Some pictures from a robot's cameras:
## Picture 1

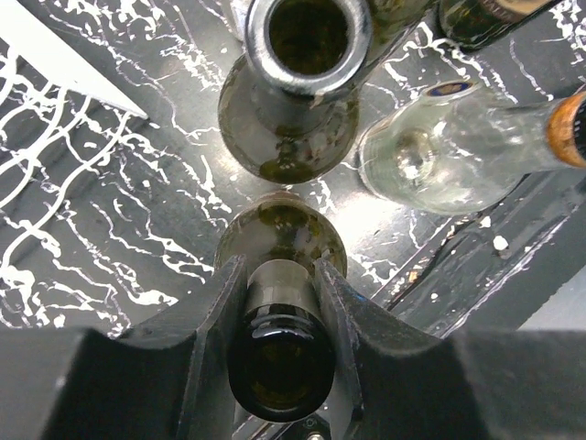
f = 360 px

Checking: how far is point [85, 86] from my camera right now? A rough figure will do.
26 cm.
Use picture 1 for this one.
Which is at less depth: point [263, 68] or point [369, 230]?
Point [263, 68].
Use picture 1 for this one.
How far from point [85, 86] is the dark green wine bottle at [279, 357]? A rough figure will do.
26 cm.
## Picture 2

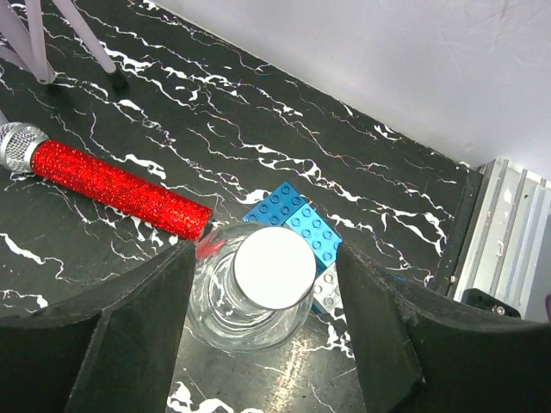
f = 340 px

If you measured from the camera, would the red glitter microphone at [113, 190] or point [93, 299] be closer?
Point [93, 299].
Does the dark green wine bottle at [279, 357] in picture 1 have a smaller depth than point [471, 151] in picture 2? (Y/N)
Y.
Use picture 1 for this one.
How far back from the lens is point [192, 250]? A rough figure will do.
38 cm.
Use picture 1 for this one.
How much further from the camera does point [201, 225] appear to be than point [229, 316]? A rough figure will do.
29 cm.
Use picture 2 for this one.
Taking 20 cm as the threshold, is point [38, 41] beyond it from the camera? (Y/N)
Y.
